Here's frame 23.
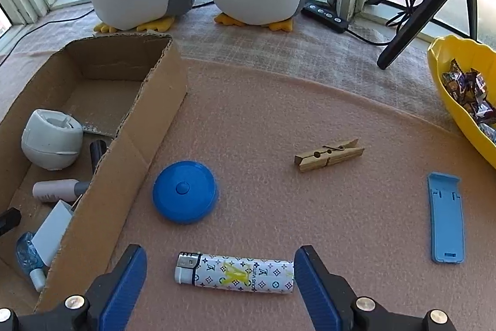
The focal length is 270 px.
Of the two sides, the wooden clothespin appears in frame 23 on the right.
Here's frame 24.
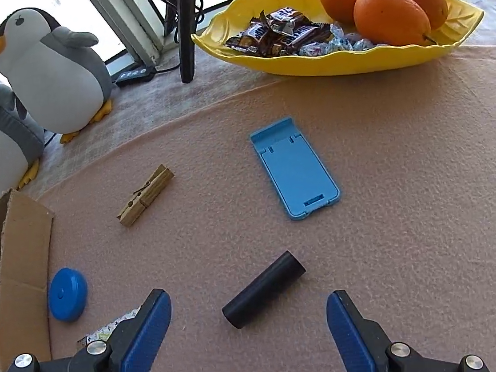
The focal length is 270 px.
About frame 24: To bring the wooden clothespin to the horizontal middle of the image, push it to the right.
